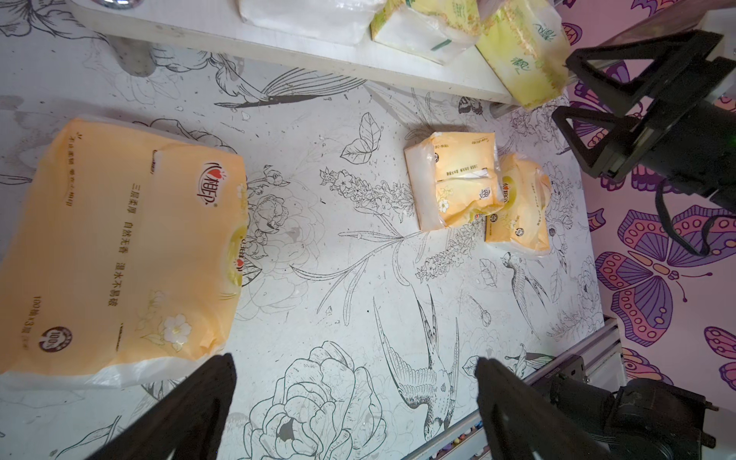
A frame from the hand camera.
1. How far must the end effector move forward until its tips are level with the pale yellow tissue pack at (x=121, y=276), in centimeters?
4.9 cm.
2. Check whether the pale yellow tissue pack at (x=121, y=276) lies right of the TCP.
No.
